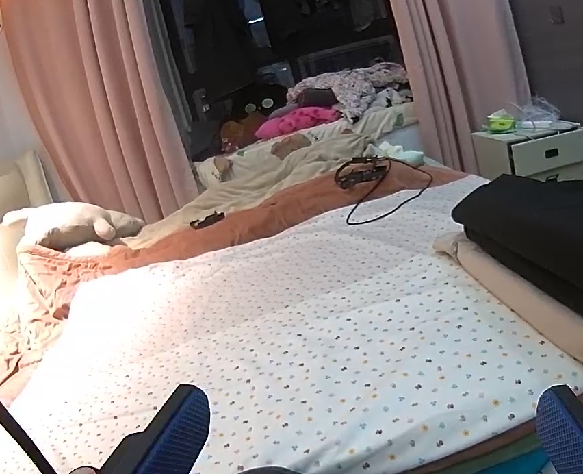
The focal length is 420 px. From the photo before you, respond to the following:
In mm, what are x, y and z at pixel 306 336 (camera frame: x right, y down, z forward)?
(24, 178, 761)

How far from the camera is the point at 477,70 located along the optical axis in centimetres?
214.3

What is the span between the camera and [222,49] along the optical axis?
2462 mm

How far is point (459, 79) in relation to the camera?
216.0 cm

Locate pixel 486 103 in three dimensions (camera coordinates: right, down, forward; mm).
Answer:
(1072, -783, 2182)

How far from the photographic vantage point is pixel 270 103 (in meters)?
2.717

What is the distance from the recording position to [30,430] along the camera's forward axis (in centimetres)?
68.7

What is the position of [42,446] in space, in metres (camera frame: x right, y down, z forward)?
(-0.477, 0.359, 0.625)

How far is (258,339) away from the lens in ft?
2.641

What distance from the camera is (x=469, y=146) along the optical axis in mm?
2234

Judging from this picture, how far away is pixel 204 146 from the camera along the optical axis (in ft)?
8.744

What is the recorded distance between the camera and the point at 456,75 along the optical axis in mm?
2145
